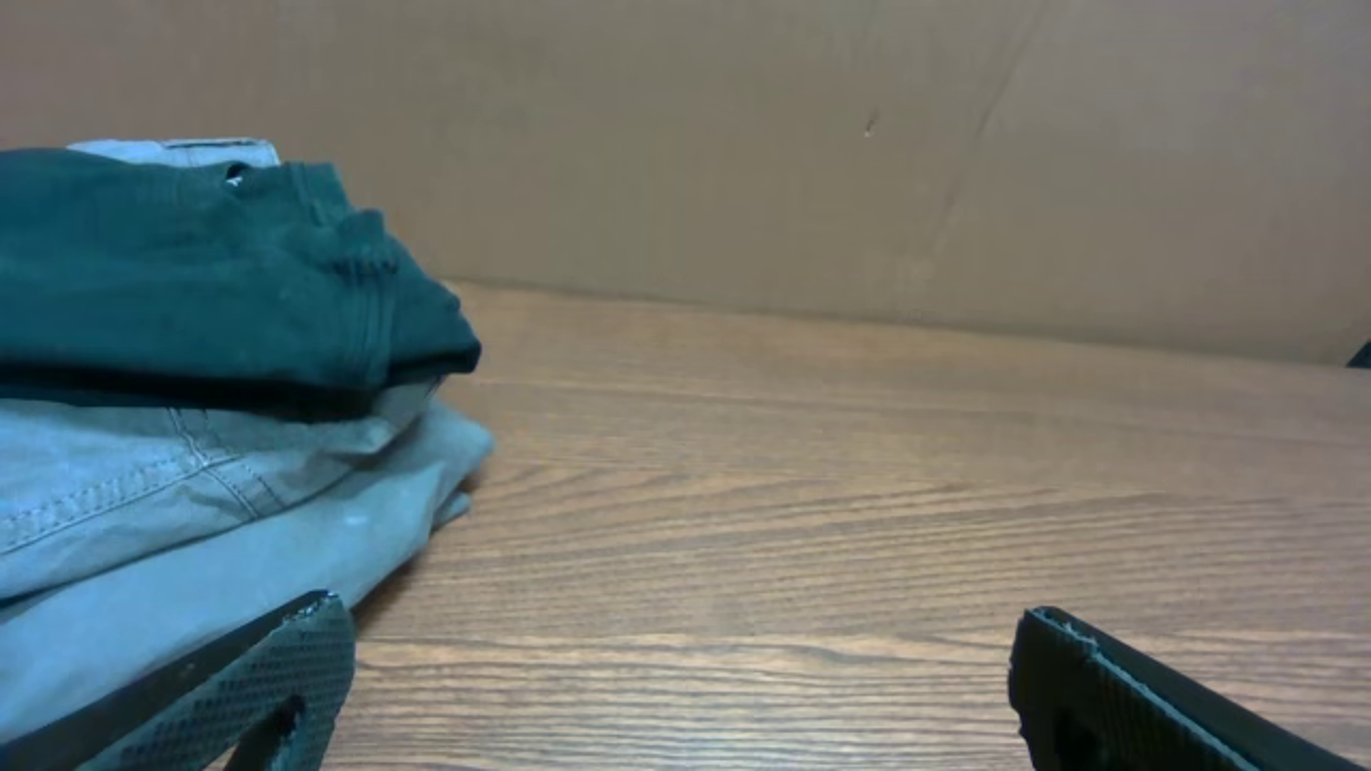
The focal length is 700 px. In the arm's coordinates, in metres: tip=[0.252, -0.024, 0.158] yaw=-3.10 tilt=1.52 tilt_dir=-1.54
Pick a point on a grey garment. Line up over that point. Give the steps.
Grey garment: at (93, 632)
Where the gripper would land: below the image
Offset right in the image: about -0.151 m
Offset up in the image: about 0.069 m
Image right, in the arm's axes = (cos(yaw), sin(yaw)) = (cos(-3.10), sin(-3.10)) = (-0.999, -0.042)
Image up, in the arm's axes = (-sin(yaw), cos(yaw)) = (0.042, -0.999)
Move = offset right * image right + offset up * image up = -0.151 * (-0.999, -0.042) + 0.069 * (0.042, -0.999) = (0.154, -0.063) m
New position = tip + move = (0.252, -0.024) + (0.154, -0.063) = (0.406, -0.087) m
Length of the move = sqrt(0.154^2 + (-0.063)^2) = 0.166 m
Lined up to begin with (within 0.02 m)? 0.166 >= 0.02, so no
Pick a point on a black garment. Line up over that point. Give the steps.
Black garment: at (206, 288)
Where the gripper would land: below the image
Offset right in the image: about -0.163 m
Offset up in the image: about 0.158 m
Image right, in the arm's axes = (cos(yaw), sin(yaw)) = (cos(-3.10), sin(-3.10)) = (-0.999, -0.042)
Image up, in the arm's axes = (-sin(yaw), cos(yaw)) = (0.042, -0.999)
Move = offset right * image right + offset up * image up = -0.163 * (-0.999, -0.042) + 0.158 * (0.042, -0.999) = (0.169, -0.151) m
New position = tip + move = (0.252, -0.024) + (0.169, -0.151) = (0.421, -0.175) m
Length of the move = sqrt(0.169^2 + (-0.151)^2) = 0.227 m
Lined up to begin with (within 0.02 m)? 0.227 >= 0.02, so no
